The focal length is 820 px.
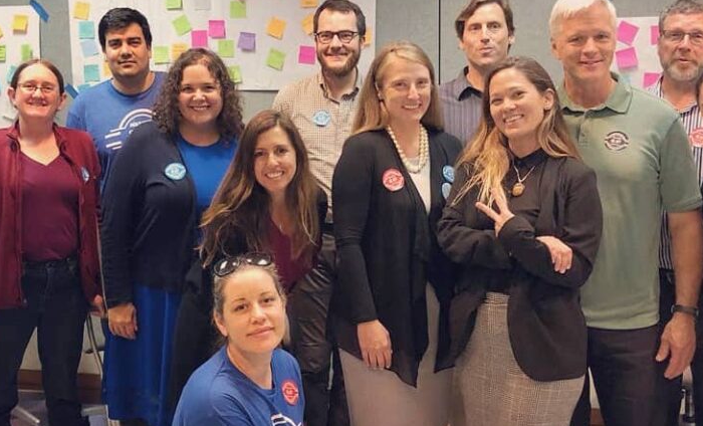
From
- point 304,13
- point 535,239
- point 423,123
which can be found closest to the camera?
point 535,239

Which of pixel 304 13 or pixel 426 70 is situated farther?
pixel 304 13

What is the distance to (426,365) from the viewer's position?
2.10 metres

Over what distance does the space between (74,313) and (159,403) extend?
0.39 m

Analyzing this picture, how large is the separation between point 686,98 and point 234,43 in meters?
1.96

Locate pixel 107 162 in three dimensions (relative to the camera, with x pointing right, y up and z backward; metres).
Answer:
(-0.84, 0.17, -2.85)

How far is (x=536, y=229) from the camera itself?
188 cm

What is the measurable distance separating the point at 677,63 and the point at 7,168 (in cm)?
206

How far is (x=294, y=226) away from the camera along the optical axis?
2258 mm

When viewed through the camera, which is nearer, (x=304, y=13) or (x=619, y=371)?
(x=619, y=371)

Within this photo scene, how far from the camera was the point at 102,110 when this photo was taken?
9.62 feet

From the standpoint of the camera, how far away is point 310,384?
2.72 meters

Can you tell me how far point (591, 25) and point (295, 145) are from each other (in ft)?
2.66

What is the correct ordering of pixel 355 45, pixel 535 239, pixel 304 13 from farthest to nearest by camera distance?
pixel 304 13 > pixel 355 45 > pixel 535 239

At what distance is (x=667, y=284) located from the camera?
2.24m

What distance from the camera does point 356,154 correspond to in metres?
2.07

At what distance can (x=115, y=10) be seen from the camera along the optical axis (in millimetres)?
2888

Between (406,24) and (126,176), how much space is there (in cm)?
154

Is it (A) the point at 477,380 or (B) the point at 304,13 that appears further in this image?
(B) the point at 304,13

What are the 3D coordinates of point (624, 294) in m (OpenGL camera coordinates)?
(0.66, -0.20, -1.99)

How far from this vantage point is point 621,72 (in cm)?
331

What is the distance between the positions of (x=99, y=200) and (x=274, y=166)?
81cm

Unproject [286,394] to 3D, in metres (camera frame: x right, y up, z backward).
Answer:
(-0.14, -0.40, -1.79)
